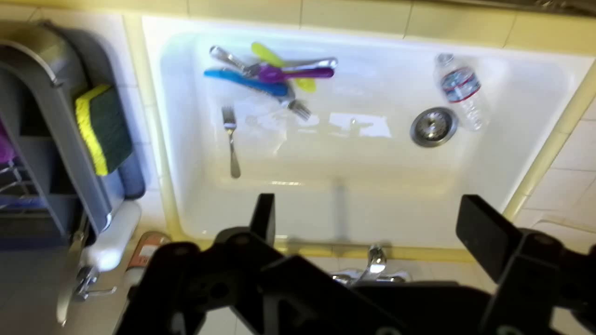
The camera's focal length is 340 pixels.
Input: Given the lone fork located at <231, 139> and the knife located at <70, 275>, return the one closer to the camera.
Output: the knife
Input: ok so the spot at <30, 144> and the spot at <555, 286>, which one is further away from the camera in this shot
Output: the spot at <30, 144>
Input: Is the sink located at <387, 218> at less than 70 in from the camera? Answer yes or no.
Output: yes
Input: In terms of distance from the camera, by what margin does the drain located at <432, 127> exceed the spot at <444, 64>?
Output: about 4.2 in
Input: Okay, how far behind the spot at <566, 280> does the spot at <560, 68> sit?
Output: about 19.9 in
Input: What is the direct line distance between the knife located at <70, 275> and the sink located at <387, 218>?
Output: about 25.8 in
